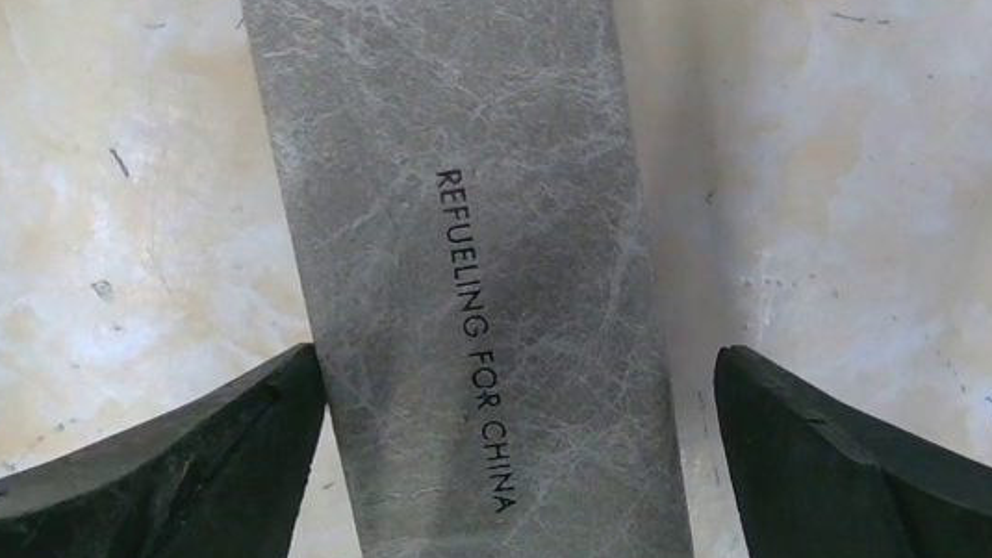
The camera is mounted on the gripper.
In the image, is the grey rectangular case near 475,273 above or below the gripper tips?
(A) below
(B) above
(B)
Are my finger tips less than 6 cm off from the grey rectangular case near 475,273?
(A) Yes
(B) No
(A)
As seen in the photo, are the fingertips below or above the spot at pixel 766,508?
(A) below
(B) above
(B)
